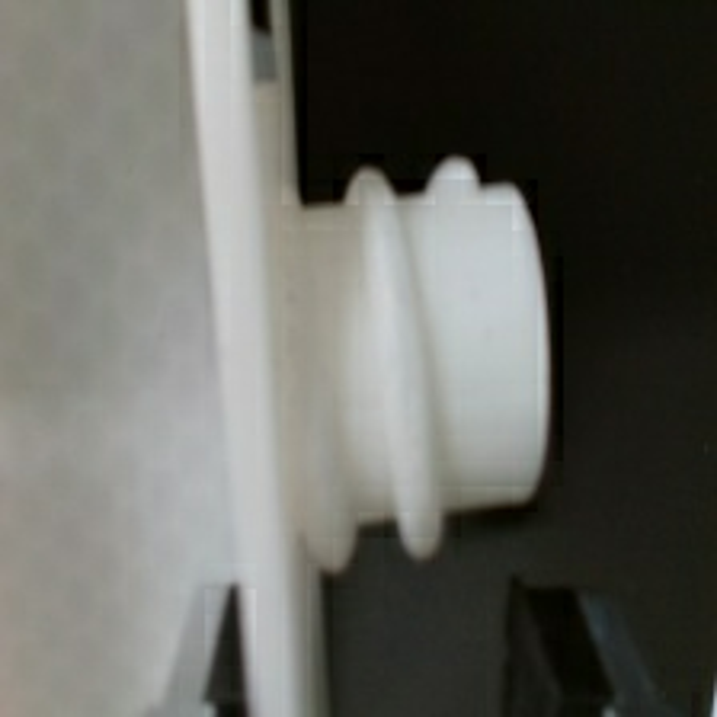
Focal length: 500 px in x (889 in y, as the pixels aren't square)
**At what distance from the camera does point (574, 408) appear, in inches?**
3.6

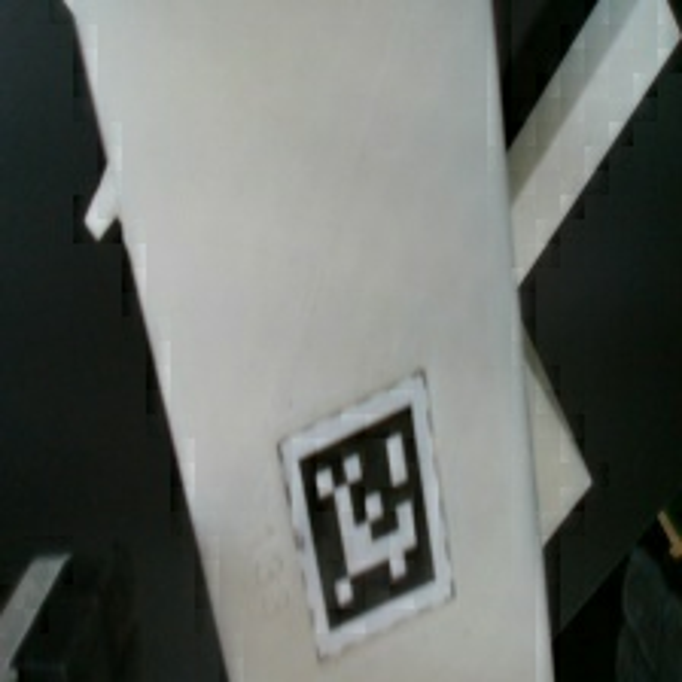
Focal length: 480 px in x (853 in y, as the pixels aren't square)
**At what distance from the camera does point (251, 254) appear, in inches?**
3.0

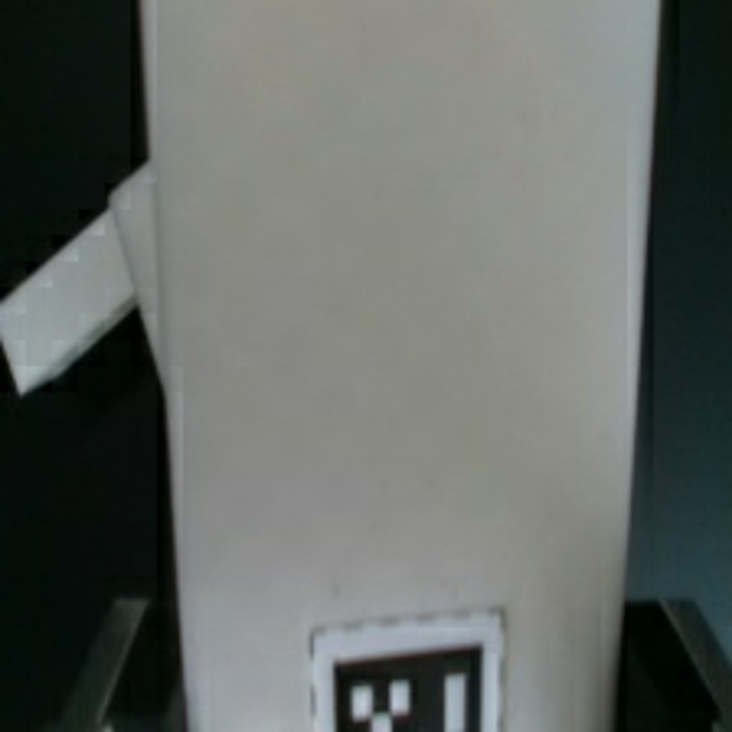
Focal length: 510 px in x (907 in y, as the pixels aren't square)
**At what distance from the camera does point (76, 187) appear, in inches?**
8.9

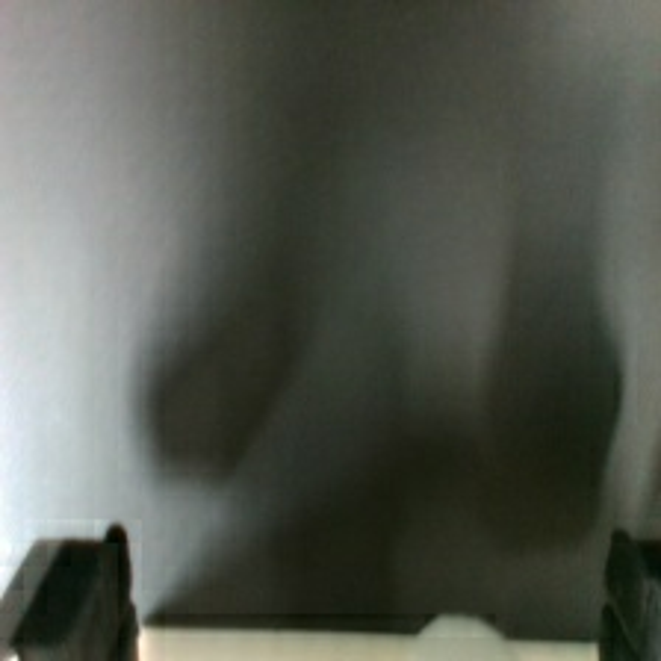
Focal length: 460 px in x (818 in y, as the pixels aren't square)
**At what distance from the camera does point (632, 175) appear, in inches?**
2.9

